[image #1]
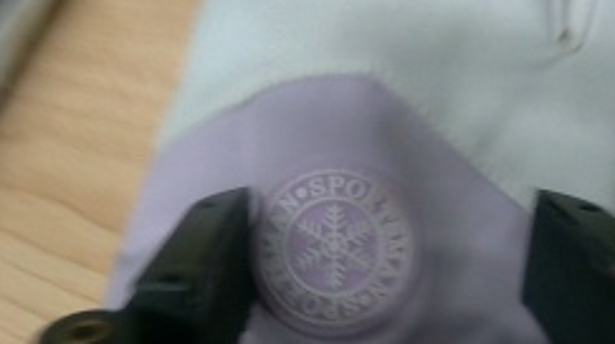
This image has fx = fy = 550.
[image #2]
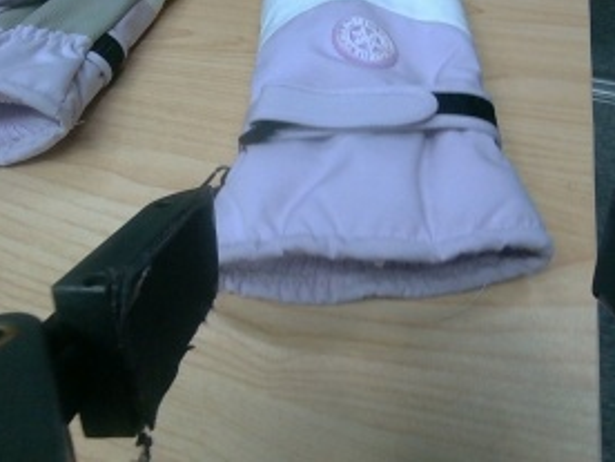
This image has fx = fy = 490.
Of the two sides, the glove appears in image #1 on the right.
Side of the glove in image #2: left.
